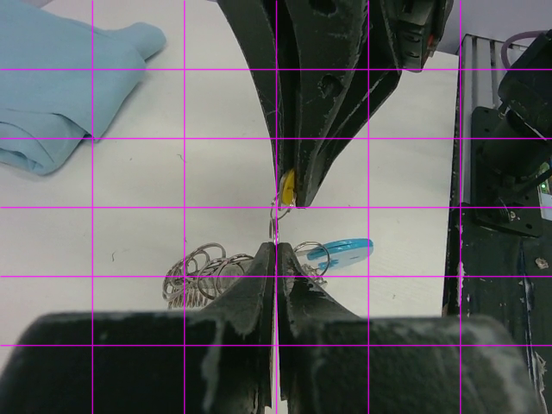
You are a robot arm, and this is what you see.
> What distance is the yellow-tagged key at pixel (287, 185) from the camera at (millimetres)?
about 157 millimeters
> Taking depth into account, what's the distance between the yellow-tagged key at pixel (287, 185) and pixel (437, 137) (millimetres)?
about 352 millimeters
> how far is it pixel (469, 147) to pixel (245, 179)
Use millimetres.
about 282 millimeters
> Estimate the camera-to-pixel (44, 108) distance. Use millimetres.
about 370 millimeters
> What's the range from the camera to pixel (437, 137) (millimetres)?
about 435 millimeters
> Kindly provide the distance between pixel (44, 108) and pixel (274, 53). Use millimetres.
about 375 millimeters
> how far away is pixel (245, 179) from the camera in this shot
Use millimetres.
about 379 millimeters
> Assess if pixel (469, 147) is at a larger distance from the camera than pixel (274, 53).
yep
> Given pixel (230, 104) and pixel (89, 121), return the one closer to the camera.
pixel (89, 121)
